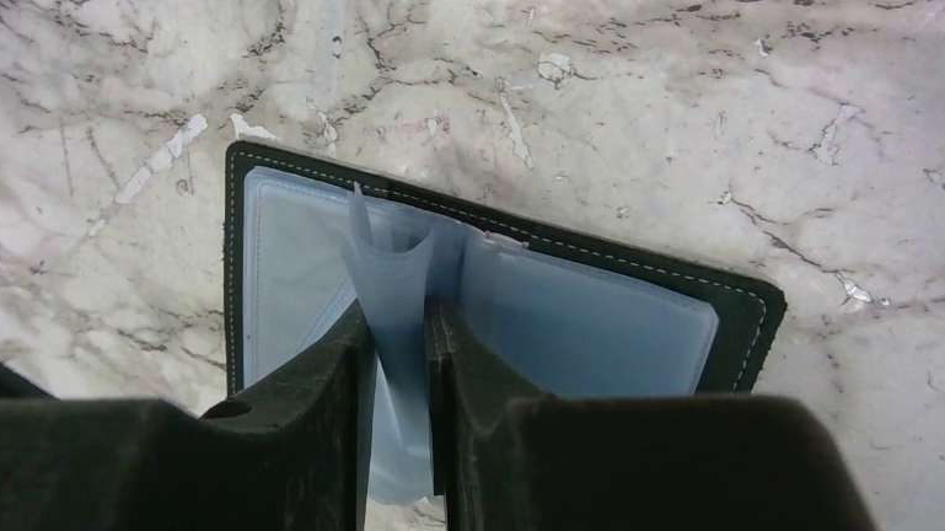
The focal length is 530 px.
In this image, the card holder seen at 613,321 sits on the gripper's right.
